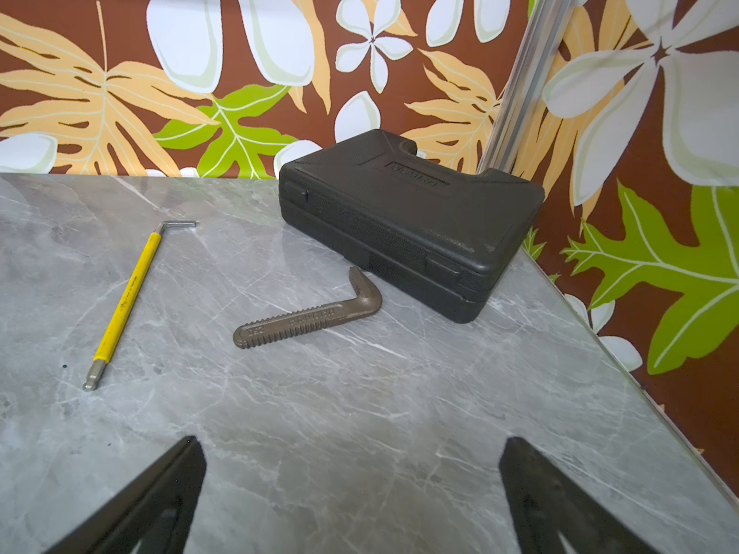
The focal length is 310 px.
1. What's the z-distance of point column 271, row 272 from the camera, in centimeters?
29.3
2. What's the z-distance of point column 129, row 355 from the camera, in centimeters?
21.1
3. What's the z-distance of point column 28, row 188 from the camera, in centimeters?
33.9
4. What's the z-distance of point column 604, row 439 from the camera, in centimeters?
22.1
5. What's the z-distance of point column 21, row 398 from the camera, in centimeters?
18.1
6. What's the z-distance of point column 673, row 412 from the camera, in centimeters?
28.3
7. i need the depth for point column 523, row 366
(in centimeters)
25.4
8. Give an estimate of the distance between point column 21, row 398 and point column 271, row 272. (in centimeters)
18.3
